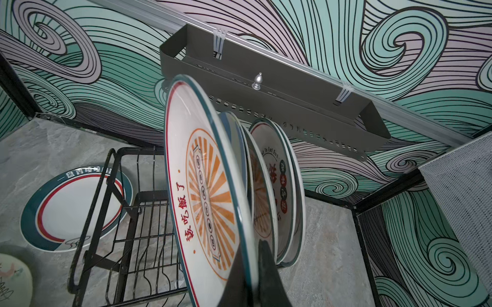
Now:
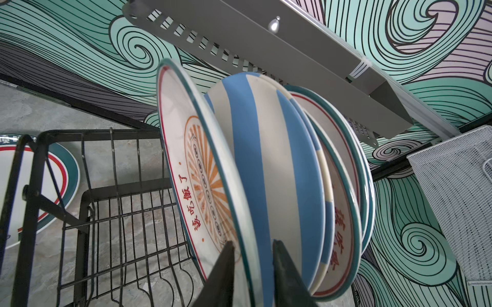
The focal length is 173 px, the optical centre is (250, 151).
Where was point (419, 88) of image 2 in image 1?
[412, 103]
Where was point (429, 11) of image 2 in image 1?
[396, 42]
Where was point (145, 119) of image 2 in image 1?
hidden
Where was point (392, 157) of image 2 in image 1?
[408, 169]
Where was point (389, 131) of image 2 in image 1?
[368, 146]
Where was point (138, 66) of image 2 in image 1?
hidden
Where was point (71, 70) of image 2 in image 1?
[129, 117]
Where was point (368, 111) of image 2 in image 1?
[342, 131]
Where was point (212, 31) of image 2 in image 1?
[213, 91]
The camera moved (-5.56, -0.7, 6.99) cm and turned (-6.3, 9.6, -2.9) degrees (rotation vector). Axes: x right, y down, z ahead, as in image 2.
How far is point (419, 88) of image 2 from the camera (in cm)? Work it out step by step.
Same point in image 1: (412, 103)
Lens distortion: small
Without the rotation = (412, 103) rotated by (6.3, -9.6, 2.9) degrees = (371, 96)
Disparity in x = 371 − 419 = -48 px
Pixels from centre = 371 − 250 = 121 px
Depth = (focal length × move right − pixels from centre × move ahead) ÷ disparity = (173 × (-5.56) − 121 × 6.99) ÷ (-48) = (-961.88 − 845.79) ÷ (-48) = -1807.67 ÷ (-48) = 37.7 cm
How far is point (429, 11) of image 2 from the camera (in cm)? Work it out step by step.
Same point in image 1: (396, 42)
Lens distortion: small, but non-square pixels can throw off triangulation
Depth by eye ≈ 27.2 cm
